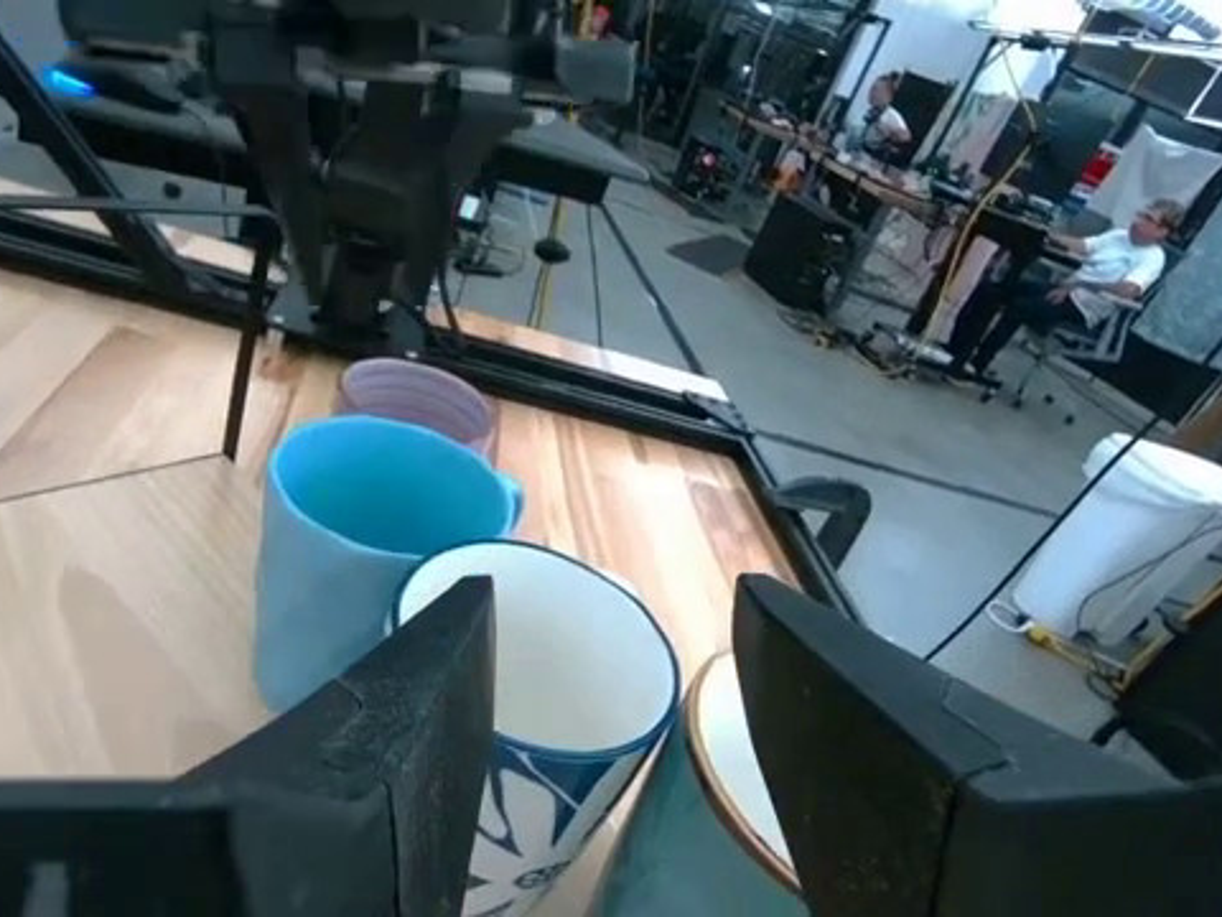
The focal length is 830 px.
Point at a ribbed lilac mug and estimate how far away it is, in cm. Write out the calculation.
Pixel: (395, 390)
Endpoints: (340, 377), (496, 424)
Size in pixels = √((496 − 340)² + (424 − 377)²) = 163 px
Actual size ≈ 8.7 cm
Distance from the camera = focal length × actual size ÷ size in pixels = 830 × 8.7 ÷ 163 = 44.3 cm
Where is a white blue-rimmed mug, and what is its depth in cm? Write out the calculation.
Pixel: (589, 678)
Endpoints: (512, 544), (583, 844)
Size in pixels = √((583 − 512)² + (844 − 544)²) = 308 px
Actual size ≈ 9.4 cm
Distance from the camera = focal length × actual size ÷ size in pixels = 830 × 9.4 ÷ 308 = 25.3 cm
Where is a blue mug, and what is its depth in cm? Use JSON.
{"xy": [385, 495], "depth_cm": 34.0}
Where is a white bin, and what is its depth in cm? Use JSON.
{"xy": [1172, 505], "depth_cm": 226.6}
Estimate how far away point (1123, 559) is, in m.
2.401
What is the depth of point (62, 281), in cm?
64.0
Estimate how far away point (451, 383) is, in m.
0.471
